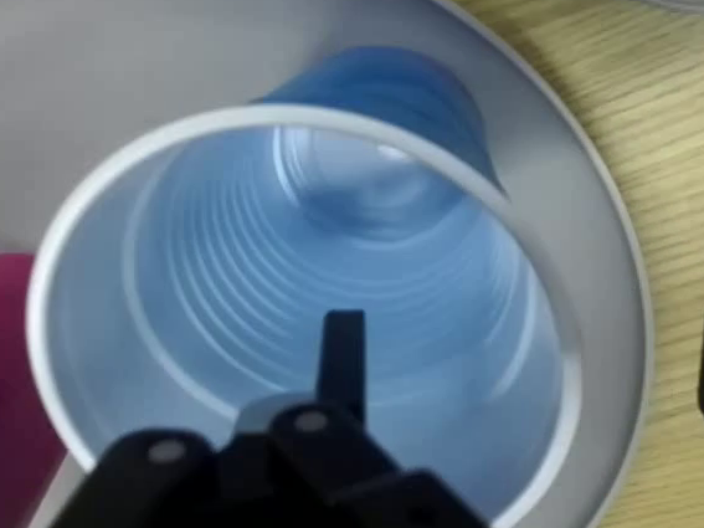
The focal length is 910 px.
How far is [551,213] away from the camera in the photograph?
0.857ft

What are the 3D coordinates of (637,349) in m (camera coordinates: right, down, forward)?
(0.087, 0.026, 0.276)

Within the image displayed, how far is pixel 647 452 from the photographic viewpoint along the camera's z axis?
11.67 inches

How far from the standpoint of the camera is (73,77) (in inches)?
10.43

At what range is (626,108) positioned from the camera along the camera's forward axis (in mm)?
248

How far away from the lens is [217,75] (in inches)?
10.19

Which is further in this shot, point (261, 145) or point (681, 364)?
point (681, 364)

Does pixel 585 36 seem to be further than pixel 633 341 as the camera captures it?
No

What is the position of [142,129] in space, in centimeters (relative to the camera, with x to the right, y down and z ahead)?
(-6.2, -3.9, 26.9)

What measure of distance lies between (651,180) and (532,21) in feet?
0.185

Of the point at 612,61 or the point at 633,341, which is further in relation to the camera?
the point at 633,341

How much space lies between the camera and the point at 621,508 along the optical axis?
1.008 ft

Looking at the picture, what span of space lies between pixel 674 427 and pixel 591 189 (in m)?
0.089

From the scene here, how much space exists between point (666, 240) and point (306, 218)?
0.342 ft

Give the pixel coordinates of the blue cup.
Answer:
(265,259)

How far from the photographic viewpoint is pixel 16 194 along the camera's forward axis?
284 millimetres

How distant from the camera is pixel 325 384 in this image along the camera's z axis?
0.138 m

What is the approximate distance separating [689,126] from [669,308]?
57 millimetres
